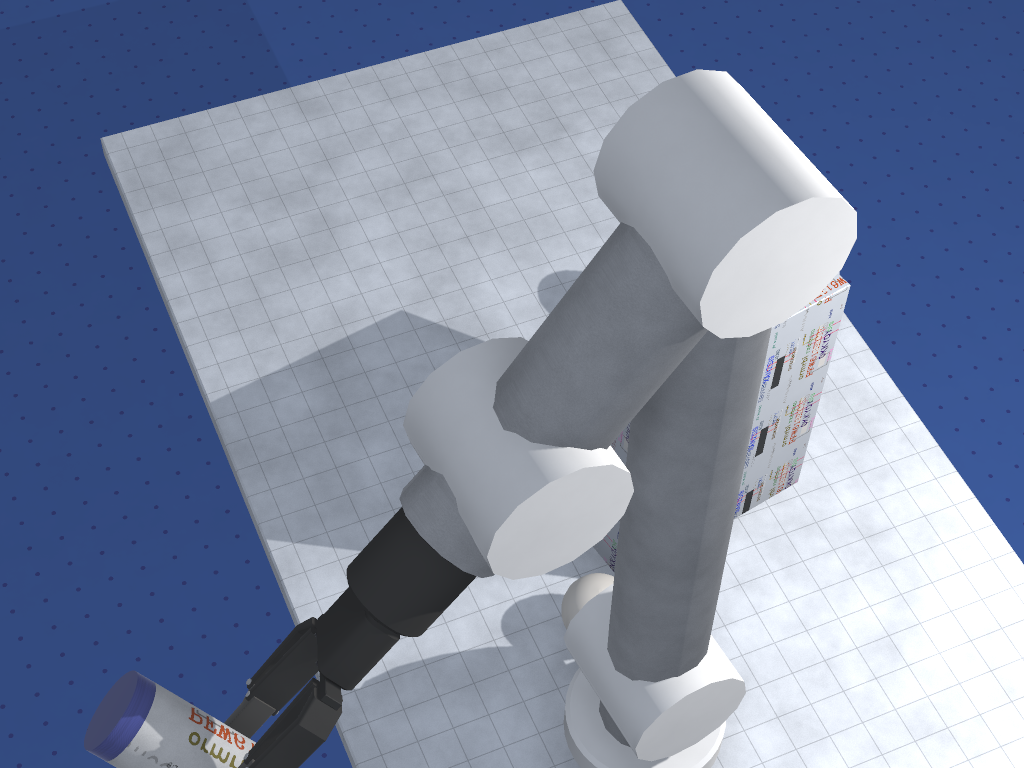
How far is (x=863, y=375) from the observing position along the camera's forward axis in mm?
1790

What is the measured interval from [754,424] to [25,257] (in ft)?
5.40

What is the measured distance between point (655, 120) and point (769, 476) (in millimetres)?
726

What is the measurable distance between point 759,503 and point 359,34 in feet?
5.78

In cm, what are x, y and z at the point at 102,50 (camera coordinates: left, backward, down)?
(73.9, -314.6, -60.2)

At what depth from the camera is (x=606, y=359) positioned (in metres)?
1.03

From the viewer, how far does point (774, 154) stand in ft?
3.16

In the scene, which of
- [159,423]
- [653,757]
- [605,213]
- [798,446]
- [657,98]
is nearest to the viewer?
[657,98]

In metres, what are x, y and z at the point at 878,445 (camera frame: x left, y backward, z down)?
(-0.365, -1.735, 0.061)

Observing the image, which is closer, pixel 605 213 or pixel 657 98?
pixel 657 98

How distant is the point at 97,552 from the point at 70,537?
49 mm

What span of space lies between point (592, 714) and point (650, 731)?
0.396 feet

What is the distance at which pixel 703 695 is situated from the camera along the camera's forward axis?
1394 millimetres

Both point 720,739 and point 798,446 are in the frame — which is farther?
point 798,446

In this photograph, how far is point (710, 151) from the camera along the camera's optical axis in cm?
96.7

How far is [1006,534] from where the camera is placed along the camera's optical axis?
8.355 ft

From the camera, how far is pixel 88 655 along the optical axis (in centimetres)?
238.6

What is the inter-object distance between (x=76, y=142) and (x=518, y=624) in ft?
5.62

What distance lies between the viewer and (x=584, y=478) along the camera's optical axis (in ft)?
3.52

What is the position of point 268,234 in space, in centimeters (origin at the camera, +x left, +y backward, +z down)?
(26.4, -189.1, -16.2)

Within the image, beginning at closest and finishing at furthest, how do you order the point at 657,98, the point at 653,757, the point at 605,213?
the point at 657,98 → the point at 653,757 → the point at 605,213

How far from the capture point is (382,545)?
3.722 ft

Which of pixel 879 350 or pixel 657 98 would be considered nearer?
pixel 657 98
